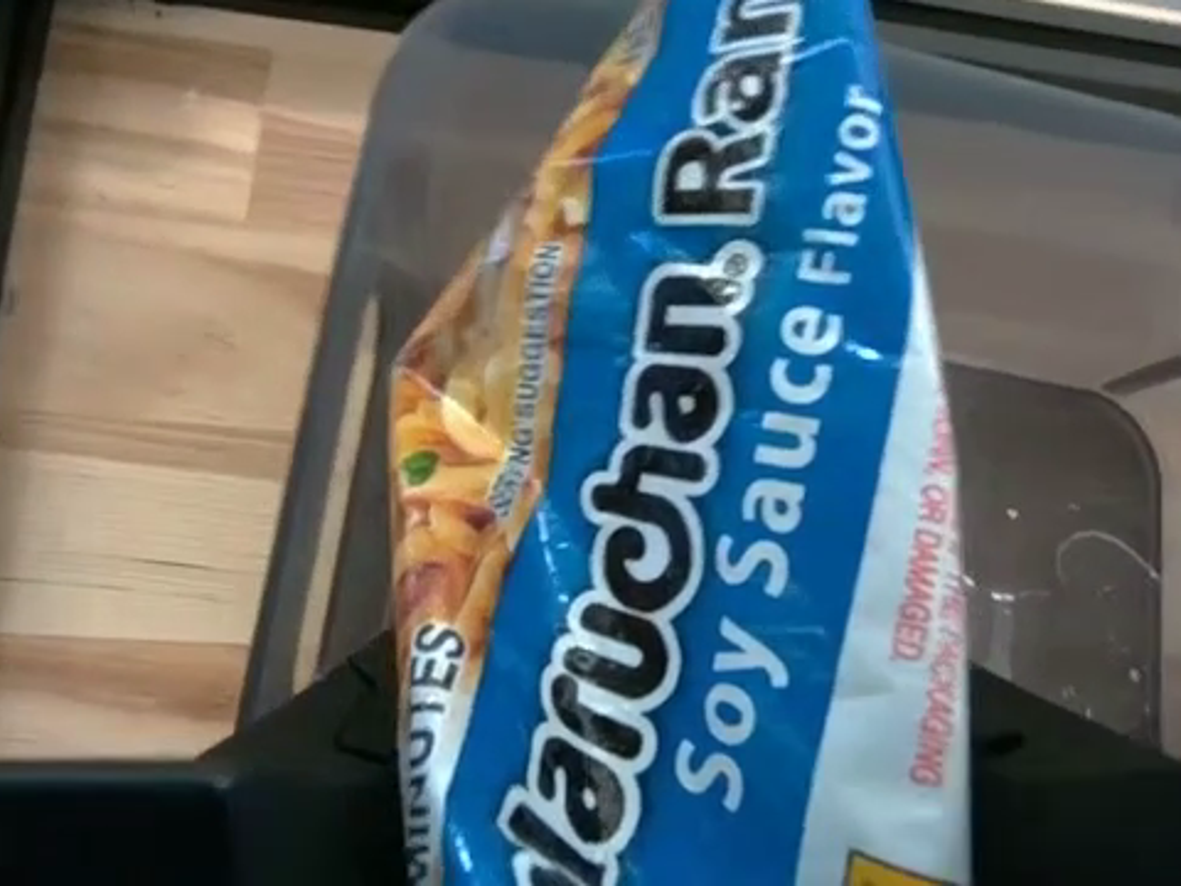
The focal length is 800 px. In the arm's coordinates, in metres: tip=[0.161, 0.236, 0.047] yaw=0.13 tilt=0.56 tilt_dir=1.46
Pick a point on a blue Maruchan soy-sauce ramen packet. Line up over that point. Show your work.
Blue Maruchan soy-sauce ramen packet: pixel (697, 444)
Spot straight below the gripper: (628, 589)
Error right in the image: about -0.007 m (measured in the arm's xy plane; from this camera angle, the point appears right of the landing spot)
Error up in the image: about 0.010 m
Image right, in the arm's axes = (cos(yaw), sin(yaw)) = (cos(0.13), sin(0.13)) = (0.992, 0.130)
Image up, in the arm's axes = (-sin(yaw), cos(yaw)) = (-0.130, 0.992)
Move = error right * image right + error up * image up = -0.007 * (0.992, 0.130) + 0.010 * (-0.130, 0.992) = (-0.008, 0.009) m
New position = tip + move = (0.161, 0.236) + (-0.008, 0.009) = (0.153, 0.245) m
Length of the move = sqrt((-0.008)^2 + 0.009^2) = 0.012 m
Lined up before moving (within 0.02 m)? 0.012 < 0.02, so yes
